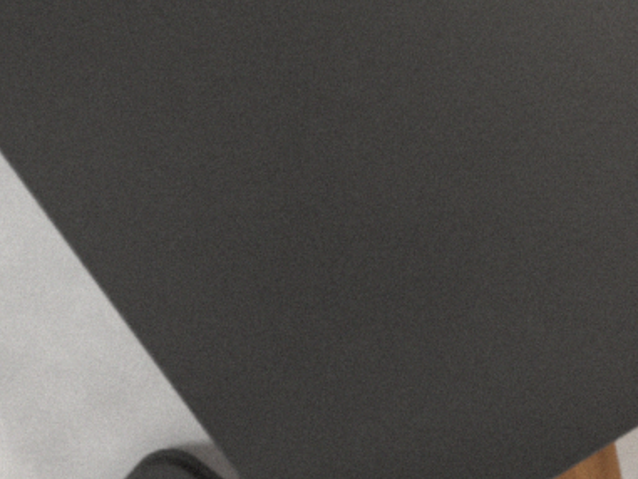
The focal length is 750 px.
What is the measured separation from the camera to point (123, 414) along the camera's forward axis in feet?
0.660

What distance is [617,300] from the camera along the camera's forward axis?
115 millimetres

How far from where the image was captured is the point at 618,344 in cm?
11.6

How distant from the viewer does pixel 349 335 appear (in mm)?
118

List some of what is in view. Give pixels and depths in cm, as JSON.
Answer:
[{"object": "box", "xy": [447, 149], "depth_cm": 11.4}]

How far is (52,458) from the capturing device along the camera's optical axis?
8.02 inches

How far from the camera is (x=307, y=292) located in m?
0.118

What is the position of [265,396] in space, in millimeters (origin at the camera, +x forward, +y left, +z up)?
(120, 8, -25)

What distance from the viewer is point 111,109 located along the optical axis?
0.116 m

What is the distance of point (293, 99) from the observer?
0.114 metres

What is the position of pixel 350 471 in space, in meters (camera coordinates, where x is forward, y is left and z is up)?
(0.121, -0.005, -0.038)

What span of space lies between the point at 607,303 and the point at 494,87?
0.038 meters
